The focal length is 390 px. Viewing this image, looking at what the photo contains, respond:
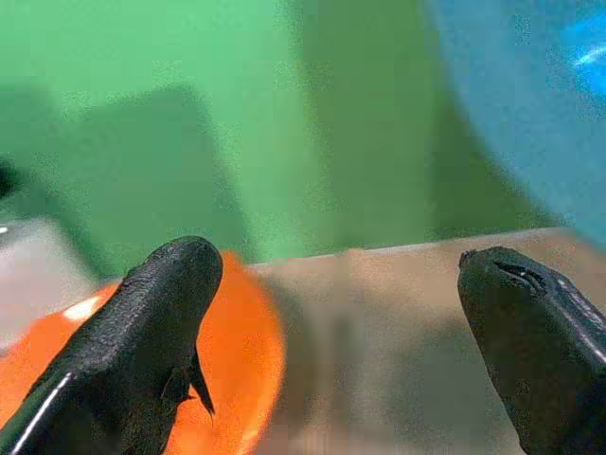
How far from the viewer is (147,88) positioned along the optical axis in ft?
0.996

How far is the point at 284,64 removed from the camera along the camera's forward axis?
0.935 feet

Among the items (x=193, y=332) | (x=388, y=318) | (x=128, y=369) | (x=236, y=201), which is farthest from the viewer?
(x=236, y=201)

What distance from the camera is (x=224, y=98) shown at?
302 mm

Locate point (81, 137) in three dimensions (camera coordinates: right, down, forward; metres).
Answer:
(-0.192, -0.077, 0.330)

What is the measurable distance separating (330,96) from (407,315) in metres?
0.176

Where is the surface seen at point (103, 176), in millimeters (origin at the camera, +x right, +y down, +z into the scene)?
(-183, -46, 348)

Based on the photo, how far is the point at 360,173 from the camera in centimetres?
33.0

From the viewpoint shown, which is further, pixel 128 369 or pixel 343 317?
pixel 343 317

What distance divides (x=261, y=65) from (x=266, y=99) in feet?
0.081

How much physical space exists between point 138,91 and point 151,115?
0.065 feet

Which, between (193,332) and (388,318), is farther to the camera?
(388,318)

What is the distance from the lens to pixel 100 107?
0.314 meters

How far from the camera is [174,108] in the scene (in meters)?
0.310

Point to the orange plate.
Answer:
(241, 380)

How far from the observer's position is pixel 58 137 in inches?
13.04

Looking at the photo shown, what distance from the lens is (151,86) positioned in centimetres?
30.2

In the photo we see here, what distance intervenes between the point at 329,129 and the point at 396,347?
0.567 feet
